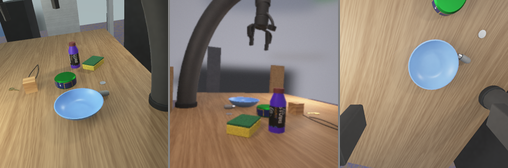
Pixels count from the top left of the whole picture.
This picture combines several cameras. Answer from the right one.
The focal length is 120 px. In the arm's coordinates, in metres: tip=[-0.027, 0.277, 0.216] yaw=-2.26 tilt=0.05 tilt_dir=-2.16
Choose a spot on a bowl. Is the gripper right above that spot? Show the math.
Bowl: pixel (433, 64)
Spot straight below the gripper: (411, 59)
Error right in the picture ≈ 0.070 m
Error up in the picture ≈ -0.021 m
Picture right, in the arm's axes = (cos(yaw), sin(yaw)) = (cos(-2.26), sin(-2.26)) = (-0.636, -0.772)
Picture up, in the arm's axes = (-sin(yaw), cos(yaw)) = (0.772, -0.636)
Move = error right × picture right + error up × picture up = 0.070 × (-0.636, -0.772) + (-0.021) × (0.772, -0.636) = (-0.061, -0.041) m
Goal = tip + move = (-0.027, 0.277) + (-0.061, -0.041) = (-0.088, 0.236) m
Distance to move = √((-0.061)² + (-0.041)²) = 0.073 m
Lined up (within 0.02 m)? 0.073 ≥ 0.02, so no
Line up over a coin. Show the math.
Coin: pixel (481, 34)
Spot straight below the gripper: (411, 59)
Error right in the picture ≈ 0.211 m
Error up in the picture ≈ 0.066 m
Picture right, in the arm's axes = (cos(yaw), sin(yaw)) = (cos(-2.26), sin(-2.26)) = (-0.636, -0.772)
Picture up, in the arm's axes = (-sin(yaw), cos(yaw)) = (0.772, -0.636)
Move = error right × picture right + error up × picture up = 0.211 × (-0.636, -0.772) + 0.066 × (0.772, -0.636) = (-0.083, -0.205) m
Goal = tip + move = (-0.027, 0.277) + (-0.083, -0.205) = (-0.110, 0.072) m
Distance to move = √((-0.083)² + (-0.205)²) = 0.221 m
Lined up before moving (within 0.02 m)? 0.221 ≥ 0.02, so no
